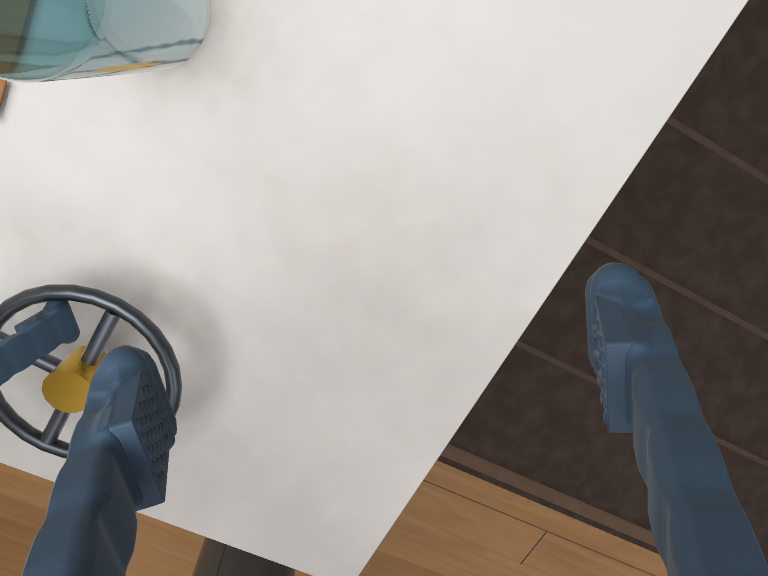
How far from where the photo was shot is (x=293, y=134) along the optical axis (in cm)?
43.9

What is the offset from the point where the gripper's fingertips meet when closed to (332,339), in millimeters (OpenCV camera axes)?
(-41, 25, 328)

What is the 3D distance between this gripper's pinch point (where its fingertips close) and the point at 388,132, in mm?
297

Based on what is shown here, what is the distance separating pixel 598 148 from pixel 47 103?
41.1cm

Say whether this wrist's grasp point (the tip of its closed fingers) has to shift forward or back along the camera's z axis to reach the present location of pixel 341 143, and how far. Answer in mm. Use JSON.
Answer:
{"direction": "forward", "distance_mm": 267}

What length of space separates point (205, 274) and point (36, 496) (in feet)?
4.502

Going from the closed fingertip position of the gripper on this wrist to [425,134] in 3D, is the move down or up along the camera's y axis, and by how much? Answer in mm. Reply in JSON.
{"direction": "up", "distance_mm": 135}

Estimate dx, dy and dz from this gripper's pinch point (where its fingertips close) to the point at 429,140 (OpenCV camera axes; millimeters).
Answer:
(38, -130, 267)

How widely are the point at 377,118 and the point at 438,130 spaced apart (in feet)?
0.153

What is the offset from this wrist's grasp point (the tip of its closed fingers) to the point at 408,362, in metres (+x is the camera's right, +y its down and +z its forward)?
(0.025, 0.047, 0.338)

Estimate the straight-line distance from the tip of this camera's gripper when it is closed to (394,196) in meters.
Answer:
0.297

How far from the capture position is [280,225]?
18.31 inches

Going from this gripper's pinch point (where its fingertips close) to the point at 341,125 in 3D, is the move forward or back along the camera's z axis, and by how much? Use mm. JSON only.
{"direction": "forward", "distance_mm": 262}

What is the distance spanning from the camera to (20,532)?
5.050 feet

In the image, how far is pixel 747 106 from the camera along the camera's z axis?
1.164m

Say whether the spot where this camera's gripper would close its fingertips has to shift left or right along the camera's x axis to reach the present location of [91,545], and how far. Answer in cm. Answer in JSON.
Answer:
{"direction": "left", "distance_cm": 5.0}

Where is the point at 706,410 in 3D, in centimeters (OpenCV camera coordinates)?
(78.8, 29.9, 143.2)

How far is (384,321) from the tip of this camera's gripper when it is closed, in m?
0.323

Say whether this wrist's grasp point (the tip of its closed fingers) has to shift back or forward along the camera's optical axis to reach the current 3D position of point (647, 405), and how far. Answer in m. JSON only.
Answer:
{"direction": "back", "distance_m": 0.061}

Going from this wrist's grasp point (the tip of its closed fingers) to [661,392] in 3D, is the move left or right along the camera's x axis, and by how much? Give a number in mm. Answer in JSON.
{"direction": "right", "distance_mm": 58}
